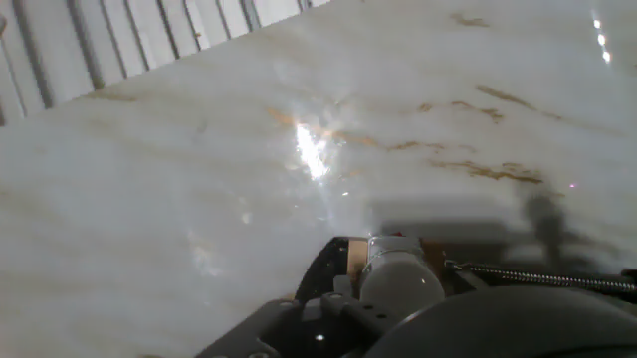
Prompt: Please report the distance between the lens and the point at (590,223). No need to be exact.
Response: roughly 14 inches

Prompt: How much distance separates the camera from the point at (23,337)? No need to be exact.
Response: roughly 14 inches

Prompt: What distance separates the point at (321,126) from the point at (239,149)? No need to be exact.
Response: roughly 3 inches

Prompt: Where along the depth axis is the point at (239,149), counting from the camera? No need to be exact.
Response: roughly 14 inches

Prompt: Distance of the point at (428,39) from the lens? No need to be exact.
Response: roughly 14 inches

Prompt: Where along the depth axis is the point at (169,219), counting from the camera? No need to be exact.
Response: roughly 14 inches

